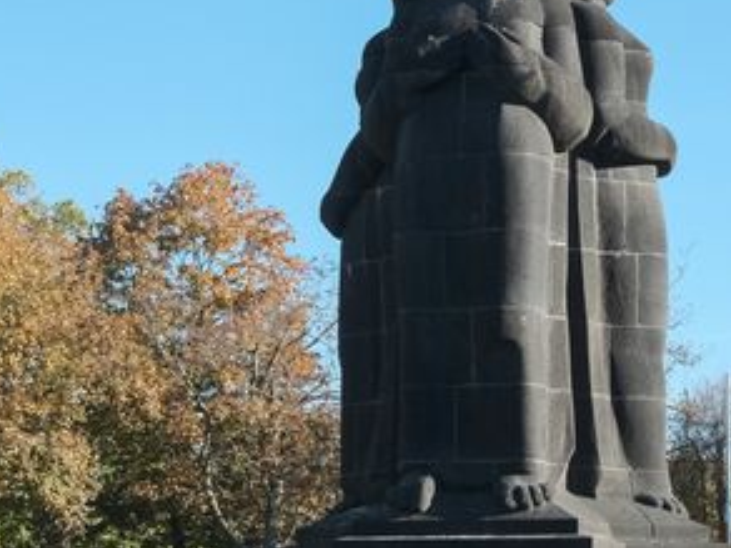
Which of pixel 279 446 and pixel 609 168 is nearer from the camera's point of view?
pixel 609 168

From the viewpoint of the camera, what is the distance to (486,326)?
980 inches

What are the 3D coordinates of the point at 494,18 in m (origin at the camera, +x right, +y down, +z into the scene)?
(1.35, -2.67, 25.36)

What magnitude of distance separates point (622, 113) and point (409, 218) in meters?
2.75

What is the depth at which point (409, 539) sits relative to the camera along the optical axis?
79.2 feet

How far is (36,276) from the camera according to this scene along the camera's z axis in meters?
58.7

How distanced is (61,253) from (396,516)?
37999mm

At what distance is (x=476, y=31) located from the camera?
24974mm

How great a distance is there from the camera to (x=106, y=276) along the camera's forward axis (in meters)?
63.1

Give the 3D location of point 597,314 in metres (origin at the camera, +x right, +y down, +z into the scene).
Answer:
(2.50, 0.43, 25.90)

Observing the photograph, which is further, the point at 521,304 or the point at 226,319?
the point at 226,319

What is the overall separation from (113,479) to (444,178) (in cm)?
3954

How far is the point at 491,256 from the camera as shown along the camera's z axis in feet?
81.7

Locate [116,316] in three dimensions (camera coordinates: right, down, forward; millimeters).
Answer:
(-6235, 1067, 60240)

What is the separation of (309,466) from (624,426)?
33235 millimetres

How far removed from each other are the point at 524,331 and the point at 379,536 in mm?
2612

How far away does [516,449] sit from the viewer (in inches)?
975

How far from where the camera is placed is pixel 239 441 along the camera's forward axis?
6005 centimetres

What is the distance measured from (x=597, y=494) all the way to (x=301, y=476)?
3390 centimetres

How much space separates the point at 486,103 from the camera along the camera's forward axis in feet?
82.1
